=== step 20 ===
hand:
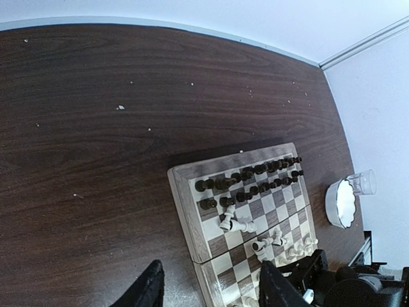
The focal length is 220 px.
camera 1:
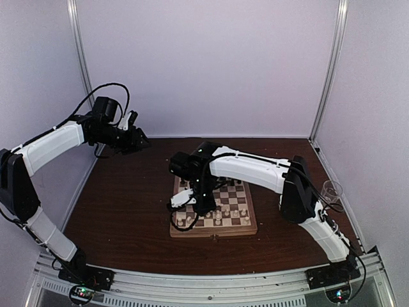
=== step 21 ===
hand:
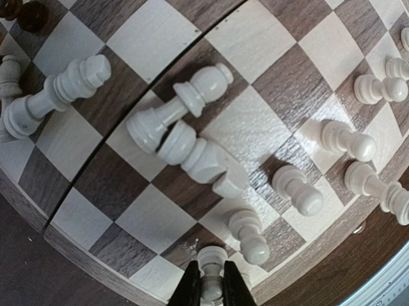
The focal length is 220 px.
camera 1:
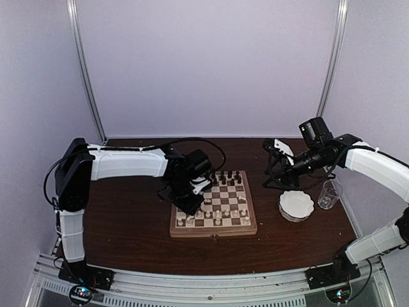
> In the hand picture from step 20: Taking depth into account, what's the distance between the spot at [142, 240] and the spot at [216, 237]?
About 109 millimetres apart.
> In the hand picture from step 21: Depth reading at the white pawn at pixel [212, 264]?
About 97 millimetres from the camera.
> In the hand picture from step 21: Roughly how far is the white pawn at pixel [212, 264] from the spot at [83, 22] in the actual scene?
About 129 millimetres, straight-line.
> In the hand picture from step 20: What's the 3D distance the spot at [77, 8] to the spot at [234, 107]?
My estimate is 360 millimetres.
